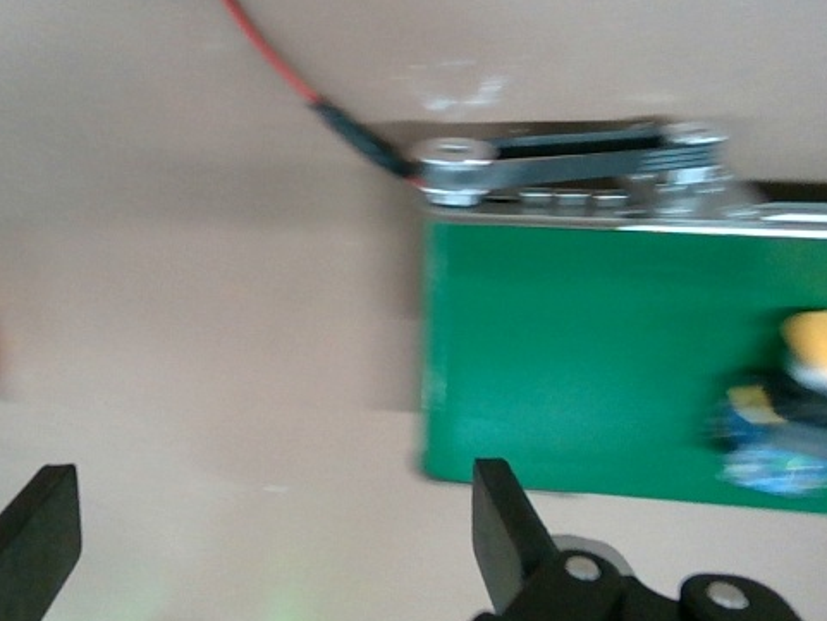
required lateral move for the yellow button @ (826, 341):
right
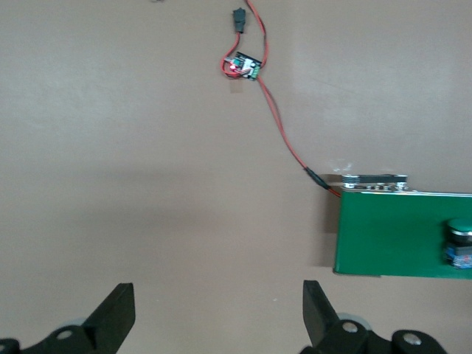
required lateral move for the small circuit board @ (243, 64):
right
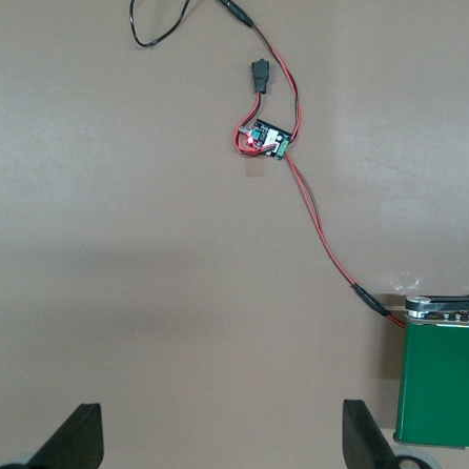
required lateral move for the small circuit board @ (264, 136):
right
